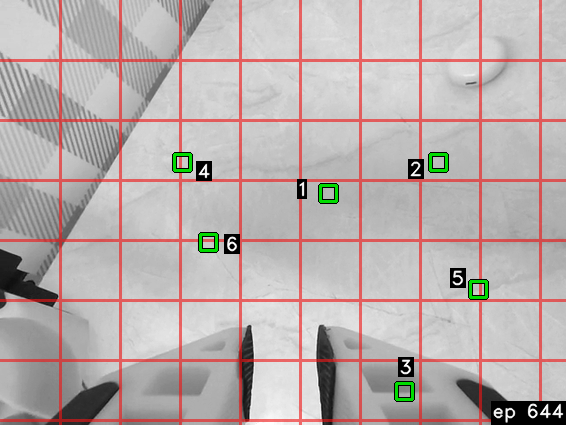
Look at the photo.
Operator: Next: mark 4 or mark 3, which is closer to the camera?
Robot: mark 3
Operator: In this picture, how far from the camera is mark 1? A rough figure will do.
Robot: about 15in
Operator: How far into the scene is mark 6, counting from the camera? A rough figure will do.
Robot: about 17in
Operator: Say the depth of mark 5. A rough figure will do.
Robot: about 10in
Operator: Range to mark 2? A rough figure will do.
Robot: about 13in
